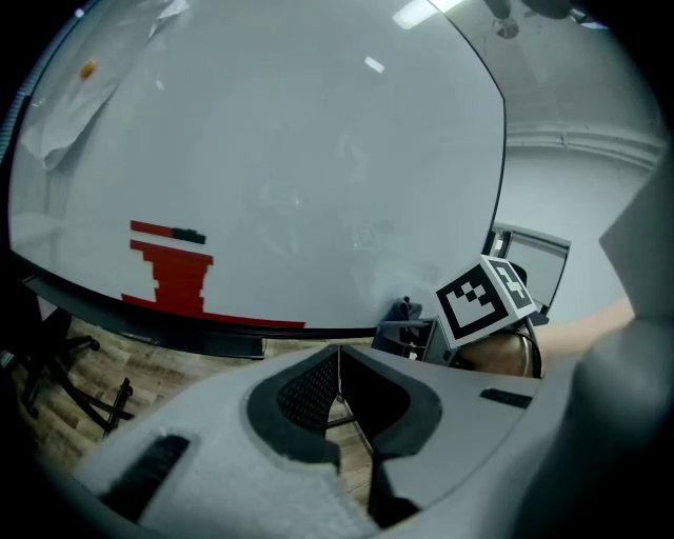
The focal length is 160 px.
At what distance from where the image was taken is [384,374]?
6.8 cm

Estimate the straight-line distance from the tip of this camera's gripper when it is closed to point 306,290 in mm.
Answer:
106

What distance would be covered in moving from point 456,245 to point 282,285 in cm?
35.1

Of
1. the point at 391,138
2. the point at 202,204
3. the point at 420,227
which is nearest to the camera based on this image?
the point at 202,204

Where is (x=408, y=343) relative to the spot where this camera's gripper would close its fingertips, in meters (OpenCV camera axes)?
(0.084, 0.043, 0.075)

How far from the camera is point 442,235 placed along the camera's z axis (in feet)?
0.87

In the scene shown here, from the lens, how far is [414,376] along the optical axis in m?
0.06

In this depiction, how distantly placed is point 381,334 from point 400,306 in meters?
0.05

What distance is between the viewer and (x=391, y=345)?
0.691ft

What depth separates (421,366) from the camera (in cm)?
7.1

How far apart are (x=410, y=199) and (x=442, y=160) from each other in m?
0.11

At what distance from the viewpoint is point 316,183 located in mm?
154

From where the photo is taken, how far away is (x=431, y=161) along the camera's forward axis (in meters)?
0.20

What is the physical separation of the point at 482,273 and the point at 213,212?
0.26 metres

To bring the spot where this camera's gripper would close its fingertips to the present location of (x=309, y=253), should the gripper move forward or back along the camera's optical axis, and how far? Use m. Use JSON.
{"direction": "forward", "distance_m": 0.071}

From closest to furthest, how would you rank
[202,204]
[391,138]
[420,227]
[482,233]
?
1. [202,204]
2. [391,138]
3. [420,227]
4. [482,233]

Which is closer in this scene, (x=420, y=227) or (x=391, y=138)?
(x=391, y=138)

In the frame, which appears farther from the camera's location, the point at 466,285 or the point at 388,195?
the point at 388,195

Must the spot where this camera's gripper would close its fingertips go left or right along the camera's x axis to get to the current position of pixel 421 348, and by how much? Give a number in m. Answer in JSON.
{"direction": "right", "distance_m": 0.095}

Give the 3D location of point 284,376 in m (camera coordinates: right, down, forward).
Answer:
(-0.025, 0.050, 0.064)

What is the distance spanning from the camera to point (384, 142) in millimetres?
162

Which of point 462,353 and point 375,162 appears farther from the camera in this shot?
point 375,162

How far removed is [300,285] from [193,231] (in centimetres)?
13.5

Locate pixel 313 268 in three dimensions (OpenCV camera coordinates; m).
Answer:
(-0.029, 0.000, 0.192)

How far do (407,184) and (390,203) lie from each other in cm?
4.1

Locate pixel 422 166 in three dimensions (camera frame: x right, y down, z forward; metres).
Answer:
(0.127, -0.152, 0.196)

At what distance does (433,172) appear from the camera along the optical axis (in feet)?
0.68
